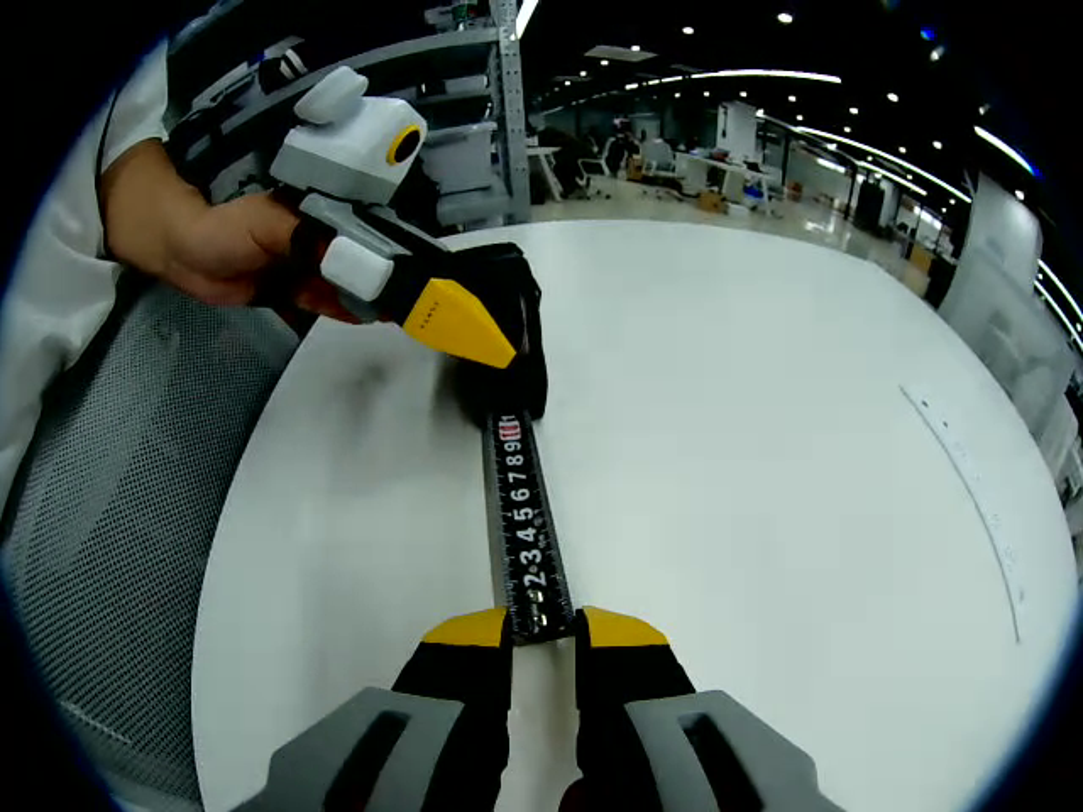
Q: Check whether the black tape measure seen at column 535, row 584 measures more than 0.01 m from side to side. Yes or no?
A: Yes
